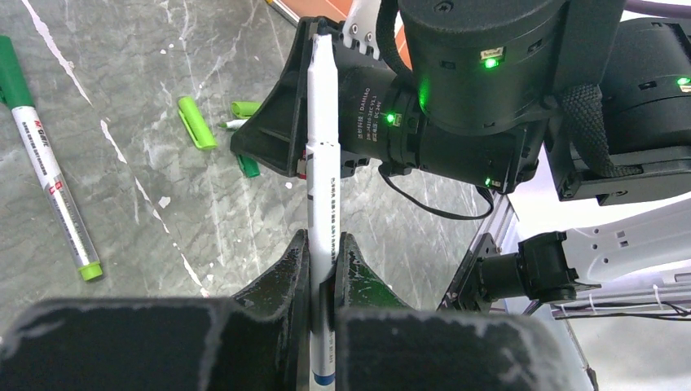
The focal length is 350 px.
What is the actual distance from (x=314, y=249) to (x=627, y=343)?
1.167 m

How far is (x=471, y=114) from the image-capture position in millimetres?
146

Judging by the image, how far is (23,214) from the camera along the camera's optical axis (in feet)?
0.598

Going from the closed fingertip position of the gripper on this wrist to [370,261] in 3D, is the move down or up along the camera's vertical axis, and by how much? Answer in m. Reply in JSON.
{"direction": "down", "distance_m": 0.050}

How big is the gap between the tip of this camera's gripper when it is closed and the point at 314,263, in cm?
4.0

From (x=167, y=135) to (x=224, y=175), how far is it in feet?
0.162

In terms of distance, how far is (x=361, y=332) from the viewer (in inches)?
1.28

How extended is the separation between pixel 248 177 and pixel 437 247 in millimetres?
298

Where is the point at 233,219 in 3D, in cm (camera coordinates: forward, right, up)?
(27.2, -8.6, -1.7)

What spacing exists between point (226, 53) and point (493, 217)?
0.553 metres

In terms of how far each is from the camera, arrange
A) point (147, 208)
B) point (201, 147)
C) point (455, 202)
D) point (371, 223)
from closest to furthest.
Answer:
point (147, 208), point (201, 147), point (371, 223), point (455, 202)

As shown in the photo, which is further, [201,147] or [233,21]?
[233,21]

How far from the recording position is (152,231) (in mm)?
226

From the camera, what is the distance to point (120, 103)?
9.27 inches

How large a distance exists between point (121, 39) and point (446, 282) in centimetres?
43.7

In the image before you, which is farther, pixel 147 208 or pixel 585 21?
pixel 147 208

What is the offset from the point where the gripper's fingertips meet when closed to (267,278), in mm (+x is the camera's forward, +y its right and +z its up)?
(-58, -14, -4)

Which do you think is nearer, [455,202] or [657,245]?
[657,245]

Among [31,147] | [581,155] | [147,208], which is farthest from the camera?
[147,208]

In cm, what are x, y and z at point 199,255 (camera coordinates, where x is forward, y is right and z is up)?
(24.4, -10.1, -4.0)

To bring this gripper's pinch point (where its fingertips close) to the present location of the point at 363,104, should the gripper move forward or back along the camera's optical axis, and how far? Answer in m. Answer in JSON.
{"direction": "forward", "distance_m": 0.054}

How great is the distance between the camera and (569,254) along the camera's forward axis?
1.411 feet

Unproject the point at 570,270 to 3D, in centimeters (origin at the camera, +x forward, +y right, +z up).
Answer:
(42.9, 27.8, -9.0)

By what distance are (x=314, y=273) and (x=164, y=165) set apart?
0.184m

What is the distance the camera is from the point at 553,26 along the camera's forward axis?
0.116 m

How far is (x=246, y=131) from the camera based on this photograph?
0.869 ft

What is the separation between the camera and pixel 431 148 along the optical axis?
190 mm
